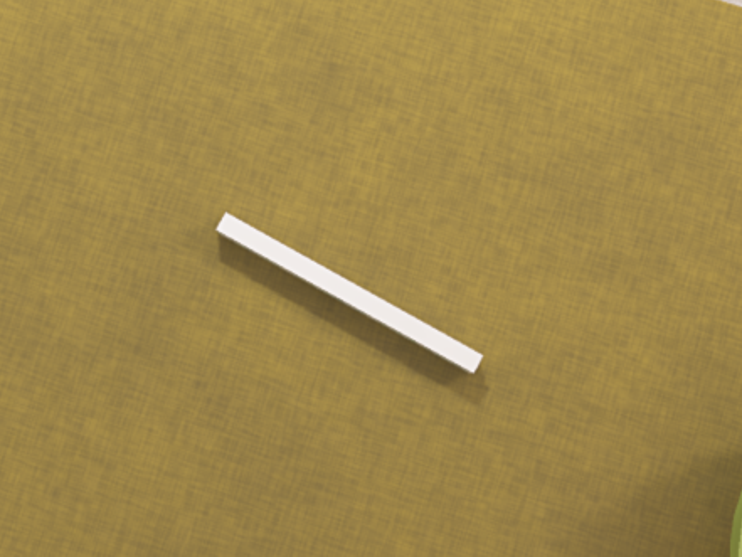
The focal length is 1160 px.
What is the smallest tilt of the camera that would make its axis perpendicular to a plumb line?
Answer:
83°
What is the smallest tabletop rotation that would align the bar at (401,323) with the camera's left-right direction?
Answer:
29°
